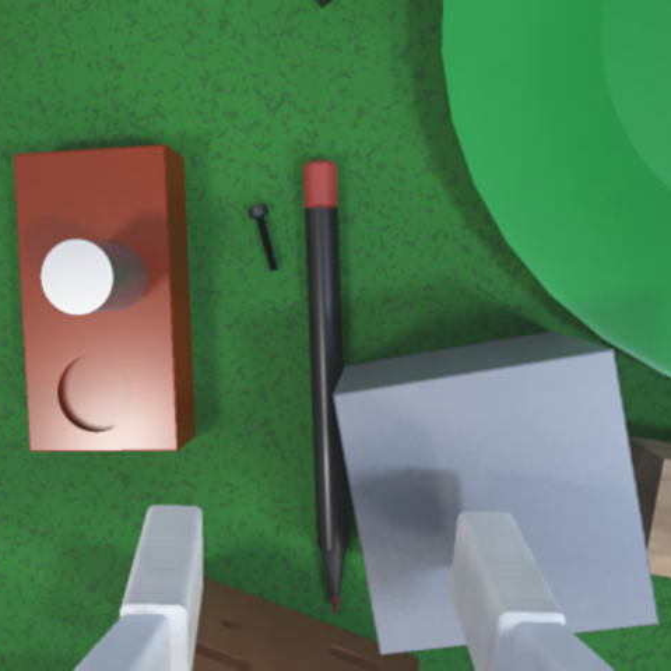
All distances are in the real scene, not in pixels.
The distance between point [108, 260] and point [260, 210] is 0.058 m.
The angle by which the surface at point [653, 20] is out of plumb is 90°.
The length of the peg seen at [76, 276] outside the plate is 0.030 m.
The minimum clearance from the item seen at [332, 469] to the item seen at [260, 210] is 0.009 m.
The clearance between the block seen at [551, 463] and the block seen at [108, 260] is 0.048 m.
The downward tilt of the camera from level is 85°.
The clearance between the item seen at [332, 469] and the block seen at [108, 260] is 0.037 m.
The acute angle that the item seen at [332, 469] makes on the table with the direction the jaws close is 87°.
